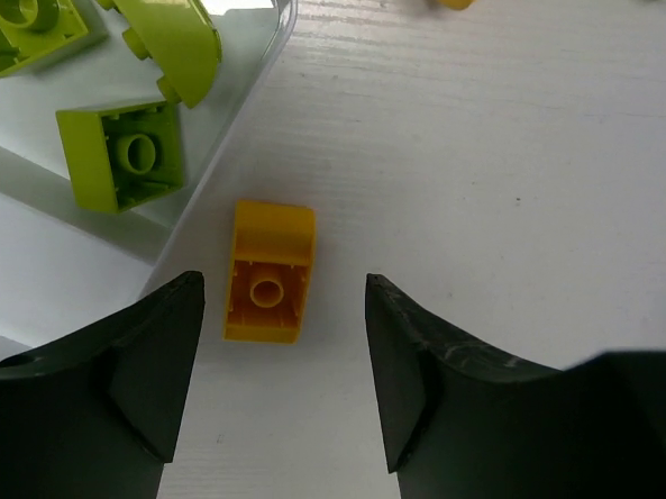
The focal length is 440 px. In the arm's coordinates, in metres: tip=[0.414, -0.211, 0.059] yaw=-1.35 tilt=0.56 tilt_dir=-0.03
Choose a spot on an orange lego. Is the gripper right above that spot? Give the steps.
Orange lego: pixel (275, 235)
Spot straight below the gripper: (276, 259)
Offset right in the picture ≈ 0.001 m
Offset up in the picture ≈ 0.008 m
Picture right, in the arm's axes = (cos(yaw), sin(yaw)) = (cos(-1.35), sin(-1.35)) = (0.219, -0.976)
Picture up, in the arm's axes = (-sin(yaw), cos(yaw)) = (0.976, 0.219)
Move = offset right × picture right + offset up × picture up = 0.001 × (0.219, -0.976) + 0.008 × (0.976, 0.219) = (0.008, 0.001) m
New position = tip + move = (0.414, -0.211) + (0.008, 0.001) = (0.422, -0.210) m
Distance to move = √(0.008² + 0.001²) = 0.008 m
Lined up (within 0.02 m)? 0.008 < 0.02, so yes
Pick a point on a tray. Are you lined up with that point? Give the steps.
Tray: pixel (40, 268)
Spot straight below the gripper: (276, 259)
Offset right in the picture ≈ -0.095 m
Offset up in the picture ≈ -0.007 m
Picture right, in the arm's axes = (cos(yaw), sin(yaw)) = (cos(-1.35), sin(-1.35)) = (0.219, -0.976)
Picture up, in the arm's axes = (-sin(yaw), cos(yaw)) = (0.976, 0.219)
Move = offset right × picture right + offset up × picture up = -0.095 × (0.219, -0.976) + (-0.007) × (0.976, 0.219) = (-0.028, 0.091) m
New position = tip + move = (0.414, -0.211) + (-0.028, 0.091) = (0.386, -0.120) m
Distance to move = √((-0.028)² + 0.091²) = 0.095 m
Lined up (within 0.02 m)? 0.095 ≥ 0.02, so no
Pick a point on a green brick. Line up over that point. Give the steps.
Green brick: pixel (122, 151)
Spot straight below the gripper: (276, 259)
Offset right in the picture ≈ -0.049 m
Offset up in the picture ≈ 0.044 m
Picture right, in the arm's axes = (cos(yaw), sin(yaw)) = (cos(-1.35), sin(-1.35)) = (0.219, -0.976)
Picture up, in the arm's axes = (-sin(yaw), cos(yaw)) = (0.976, 0.219)
Move = offset right × picture right + offset up × picture up = -0.049 × (0.219, -0.976) + 0.044 × (0.976, 0.219) = (0.032, 0.057) m
New position = tip + move = (0.414, -0.211) + (0.032, 0.057) = (0.446, -0.154) m
Distance to move = √(0.032² + 0.057²) = 0.065 m
Already lined up (within 0.02 m)? 0.065 ≥ 0.02, so no
